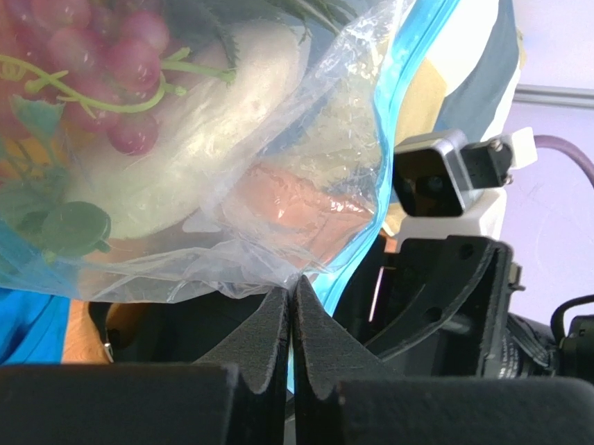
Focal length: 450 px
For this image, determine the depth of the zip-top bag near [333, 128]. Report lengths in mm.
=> 149 mm
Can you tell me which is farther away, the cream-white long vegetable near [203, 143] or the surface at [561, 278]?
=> The surface at [561, 278]
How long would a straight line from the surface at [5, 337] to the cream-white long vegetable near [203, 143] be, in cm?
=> 20.8 cm
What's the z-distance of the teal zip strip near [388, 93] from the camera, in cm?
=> 15.3 cm
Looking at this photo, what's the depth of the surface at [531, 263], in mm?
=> 862 mm
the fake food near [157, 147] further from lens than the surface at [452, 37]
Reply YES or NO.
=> NO
